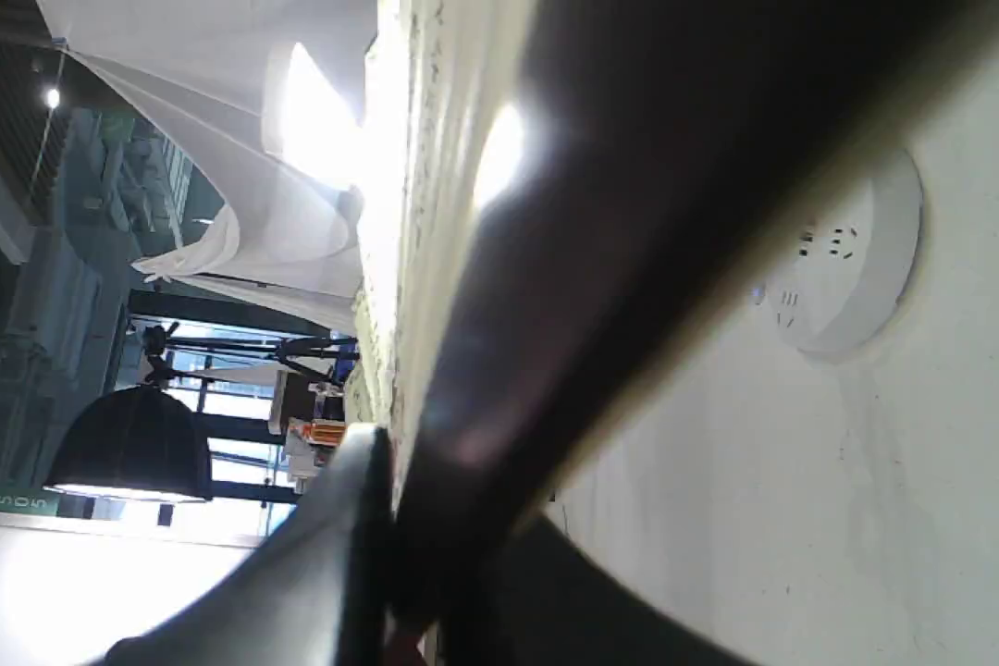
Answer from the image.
The span of the lamp seen at (133, 454) from edge to edge is 0.68 m.
